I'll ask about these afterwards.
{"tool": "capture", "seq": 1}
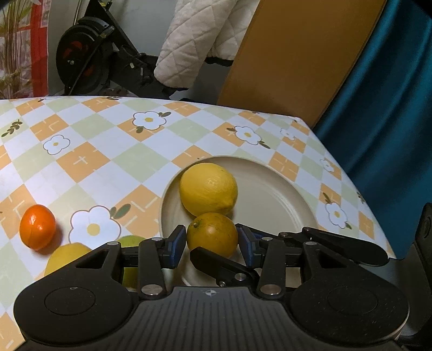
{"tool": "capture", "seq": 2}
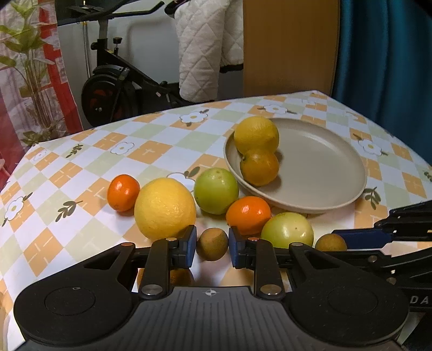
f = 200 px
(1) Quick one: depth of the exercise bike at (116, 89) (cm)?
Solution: 97.1
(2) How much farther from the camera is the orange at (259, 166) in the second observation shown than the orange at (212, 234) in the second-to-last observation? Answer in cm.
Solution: 6.4
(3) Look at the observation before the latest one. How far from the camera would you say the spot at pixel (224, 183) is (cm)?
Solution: 18.7
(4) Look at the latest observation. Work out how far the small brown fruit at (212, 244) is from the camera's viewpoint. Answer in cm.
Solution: 14.5
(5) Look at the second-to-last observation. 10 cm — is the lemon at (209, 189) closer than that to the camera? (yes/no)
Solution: no
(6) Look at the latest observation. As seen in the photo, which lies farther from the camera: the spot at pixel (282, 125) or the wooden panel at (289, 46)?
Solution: wooden panel at (289, 46)
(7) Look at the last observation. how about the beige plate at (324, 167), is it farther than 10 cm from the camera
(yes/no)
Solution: yes
